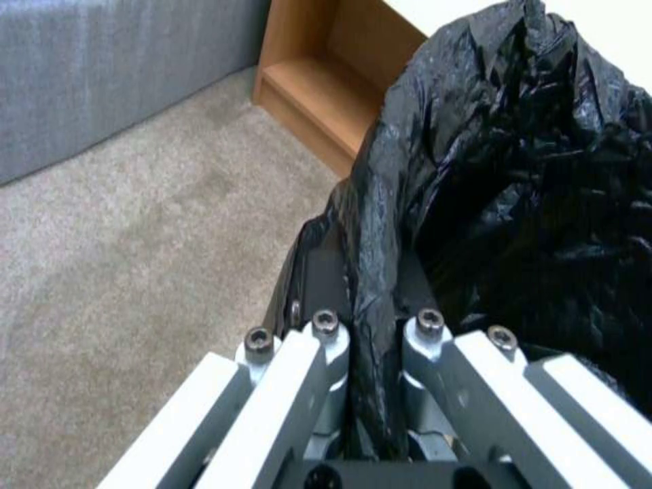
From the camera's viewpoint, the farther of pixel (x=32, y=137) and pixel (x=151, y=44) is pixel (x=151, y=44).
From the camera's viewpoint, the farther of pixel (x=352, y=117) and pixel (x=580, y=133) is pixel (x=352, y=117).
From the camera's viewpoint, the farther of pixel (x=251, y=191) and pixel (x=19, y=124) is pixel (x=251, y=191).
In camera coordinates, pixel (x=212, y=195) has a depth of 21.9 inches.
